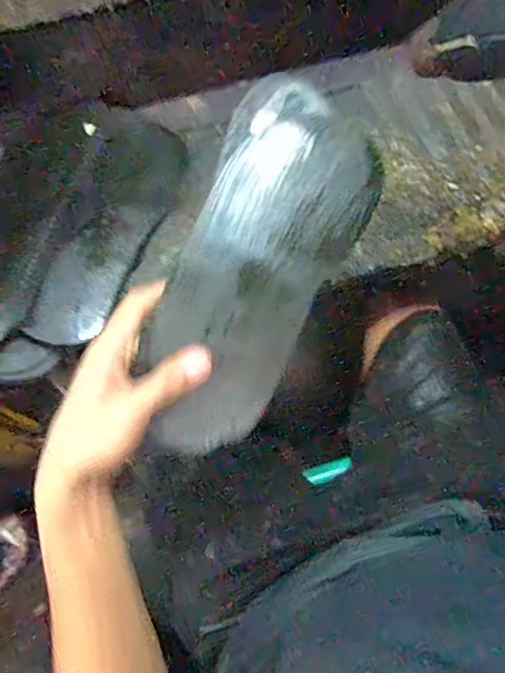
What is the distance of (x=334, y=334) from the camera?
0.386 m

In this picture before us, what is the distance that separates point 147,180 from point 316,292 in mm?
272

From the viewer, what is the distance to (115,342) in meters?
0.353

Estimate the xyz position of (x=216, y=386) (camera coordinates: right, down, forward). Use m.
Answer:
(-0.026, 0.036, 0.368)

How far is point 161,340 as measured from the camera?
369 mm

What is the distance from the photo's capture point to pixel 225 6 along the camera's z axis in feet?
1.495

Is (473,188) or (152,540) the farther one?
(473,188)

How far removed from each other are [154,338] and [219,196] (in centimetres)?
11.3

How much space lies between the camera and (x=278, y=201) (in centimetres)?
37.1

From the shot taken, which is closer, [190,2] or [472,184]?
[190,2]

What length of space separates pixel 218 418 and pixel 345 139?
231 mm

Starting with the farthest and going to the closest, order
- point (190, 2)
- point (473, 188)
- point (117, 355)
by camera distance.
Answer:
point (473, 188)
point (190, 2)
point (117, 355)

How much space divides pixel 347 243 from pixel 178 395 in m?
0.169

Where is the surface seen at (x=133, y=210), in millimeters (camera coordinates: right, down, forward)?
(-124, -132, 534)

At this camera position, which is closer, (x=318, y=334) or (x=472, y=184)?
(x=318, y=334)

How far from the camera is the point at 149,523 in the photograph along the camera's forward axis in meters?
0.372

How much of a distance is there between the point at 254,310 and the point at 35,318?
0.226m

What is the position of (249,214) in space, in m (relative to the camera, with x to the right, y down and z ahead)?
(-0.002, -0.088, 0.368)

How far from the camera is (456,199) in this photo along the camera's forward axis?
0.551m

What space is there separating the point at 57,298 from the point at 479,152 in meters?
0.481

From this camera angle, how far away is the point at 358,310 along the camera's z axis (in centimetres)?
39.0

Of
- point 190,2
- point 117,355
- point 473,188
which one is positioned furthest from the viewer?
point 473,188

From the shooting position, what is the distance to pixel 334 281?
1.262 ft
